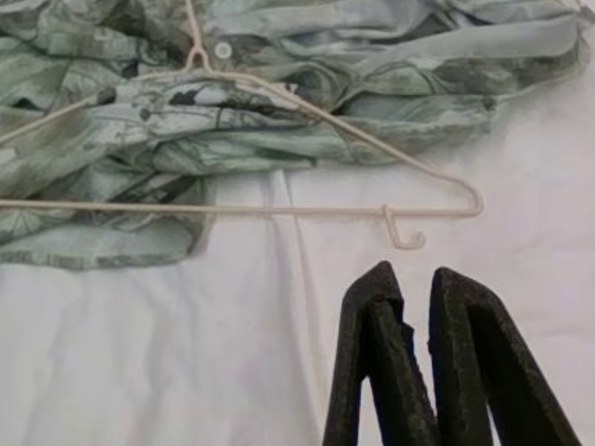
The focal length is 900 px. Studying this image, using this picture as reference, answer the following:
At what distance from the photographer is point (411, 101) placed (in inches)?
25.45

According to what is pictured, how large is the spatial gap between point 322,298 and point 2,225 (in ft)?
0.749

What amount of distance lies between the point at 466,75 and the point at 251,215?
0.586 feet

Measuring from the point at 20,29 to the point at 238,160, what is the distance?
19.0cm

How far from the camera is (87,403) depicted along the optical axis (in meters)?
0.565

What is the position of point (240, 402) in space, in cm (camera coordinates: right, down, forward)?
(-3.6, 11.3, 55.9)

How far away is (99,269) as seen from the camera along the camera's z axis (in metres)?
0.622

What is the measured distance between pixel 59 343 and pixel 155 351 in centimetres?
6.4

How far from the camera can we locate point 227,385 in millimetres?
566

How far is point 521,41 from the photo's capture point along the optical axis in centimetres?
63.8

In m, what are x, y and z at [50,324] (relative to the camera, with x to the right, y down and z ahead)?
(-0.162, 0.068, 0.600)

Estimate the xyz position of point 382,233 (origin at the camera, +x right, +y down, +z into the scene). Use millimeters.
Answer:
(59, 9, 622)

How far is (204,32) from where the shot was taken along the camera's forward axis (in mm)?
679

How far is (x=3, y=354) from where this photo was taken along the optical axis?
1.931ft

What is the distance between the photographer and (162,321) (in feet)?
1.954

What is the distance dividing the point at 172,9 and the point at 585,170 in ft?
1.061

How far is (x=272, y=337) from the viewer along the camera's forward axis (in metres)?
0.581

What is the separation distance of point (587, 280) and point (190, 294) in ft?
0.886
